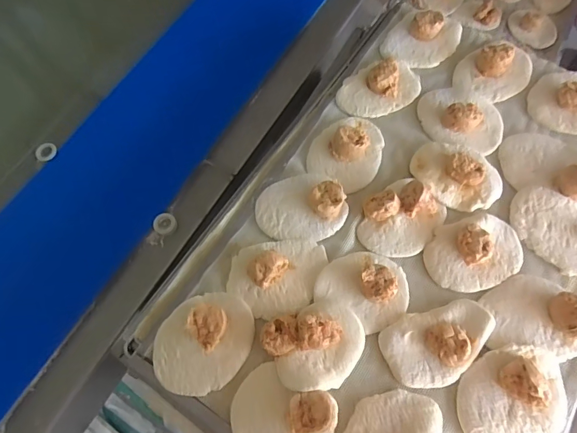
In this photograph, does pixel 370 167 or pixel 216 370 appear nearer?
pixel 216 370

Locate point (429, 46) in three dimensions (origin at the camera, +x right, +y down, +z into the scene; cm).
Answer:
(19.2, -23.1, 55.3)

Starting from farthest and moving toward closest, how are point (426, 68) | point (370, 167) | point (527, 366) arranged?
point (426, 68) > point (370, 167) > point (527, 366)

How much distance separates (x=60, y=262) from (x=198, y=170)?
16.07 inches

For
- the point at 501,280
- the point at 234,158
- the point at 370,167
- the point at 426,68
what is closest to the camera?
the point at 501,280

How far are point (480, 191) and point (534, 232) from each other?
0.236 ft

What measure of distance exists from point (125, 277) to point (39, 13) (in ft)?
3.792

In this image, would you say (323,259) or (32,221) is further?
(32,221)

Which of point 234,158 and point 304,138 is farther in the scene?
point 234,158

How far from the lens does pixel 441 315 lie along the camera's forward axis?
0.420 meters

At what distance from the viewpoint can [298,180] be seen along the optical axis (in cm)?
48.4

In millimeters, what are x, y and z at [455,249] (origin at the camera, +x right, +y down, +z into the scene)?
(183, 37, 446)

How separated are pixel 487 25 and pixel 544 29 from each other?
0.118m

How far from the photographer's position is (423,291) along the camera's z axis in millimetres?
438

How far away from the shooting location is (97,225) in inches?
32.77

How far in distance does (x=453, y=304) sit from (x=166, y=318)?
30.6 centimetres

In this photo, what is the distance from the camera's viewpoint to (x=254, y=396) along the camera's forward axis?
0.403m

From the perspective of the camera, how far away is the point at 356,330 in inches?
16.48

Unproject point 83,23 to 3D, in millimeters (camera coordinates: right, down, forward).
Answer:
(-702, -663, 1393)

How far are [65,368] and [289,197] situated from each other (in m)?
0.354

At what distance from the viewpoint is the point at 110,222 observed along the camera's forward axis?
0.853 m

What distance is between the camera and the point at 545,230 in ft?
1.490

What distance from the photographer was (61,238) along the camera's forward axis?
2.559 ft
